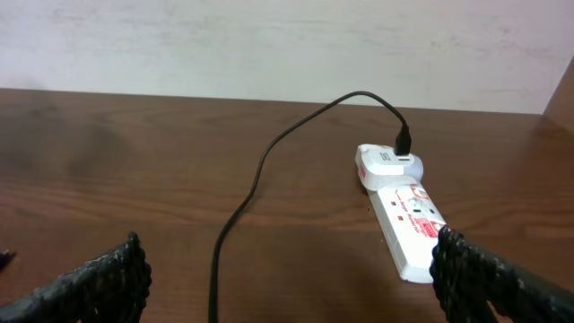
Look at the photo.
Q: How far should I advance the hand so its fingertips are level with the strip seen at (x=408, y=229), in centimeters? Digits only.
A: 15.8
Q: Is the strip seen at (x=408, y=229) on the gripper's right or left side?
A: right
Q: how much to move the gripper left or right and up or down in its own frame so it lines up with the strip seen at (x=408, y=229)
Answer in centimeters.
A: right 12.0 and down 10.7
